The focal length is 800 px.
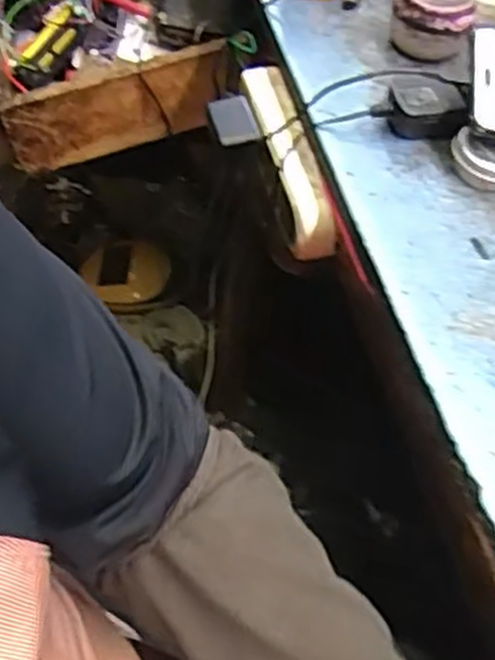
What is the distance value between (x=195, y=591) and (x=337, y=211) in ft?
0.952

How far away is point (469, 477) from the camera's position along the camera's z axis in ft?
1.458

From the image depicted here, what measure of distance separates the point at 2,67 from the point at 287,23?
33.8 centimetres

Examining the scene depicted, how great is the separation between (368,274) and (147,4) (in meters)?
0.478

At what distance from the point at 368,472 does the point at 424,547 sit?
12.5cm

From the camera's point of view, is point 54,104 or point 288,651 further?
point 54,104

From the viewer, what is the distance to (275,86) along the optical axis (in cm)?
65.9

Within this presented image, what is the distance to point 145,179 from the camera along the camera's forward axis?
4.903 feet

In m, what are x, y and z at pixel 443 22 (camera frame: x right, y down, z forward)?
(0.150, -0.237, 0.611)

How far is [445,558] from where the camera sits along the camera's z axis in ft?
3.742

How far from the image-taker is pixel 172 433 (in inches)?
15.30

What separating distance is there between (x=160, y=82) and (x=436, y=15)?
29.8 centimetres

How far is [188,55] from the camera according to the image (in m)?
0.783

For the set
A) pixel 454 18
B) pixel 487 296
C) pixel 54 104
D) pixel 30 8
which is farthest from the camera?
pixel 30 8

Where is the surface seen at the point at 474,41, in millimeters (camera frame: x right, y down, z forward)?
(155, -197, 546)

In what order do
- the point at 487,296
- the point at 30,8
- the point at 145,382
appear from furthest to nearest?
the point at 30,8 > the point at 487,296 > the point at 145,382

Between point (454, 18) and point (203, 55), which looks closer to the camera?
point (454, 18)

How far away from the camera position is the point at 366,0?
2.268 feet

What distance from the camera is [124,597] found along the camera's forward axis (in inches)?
16.82

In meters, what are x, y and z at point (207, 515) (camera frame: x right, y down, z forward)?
(-0.021, 0.093, 0.409)

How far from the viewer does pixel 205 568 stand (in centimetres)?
40.8

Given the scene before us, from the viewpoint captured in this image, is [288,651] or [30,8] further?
[30,8]

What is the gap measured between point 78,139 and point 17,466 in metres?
0.588
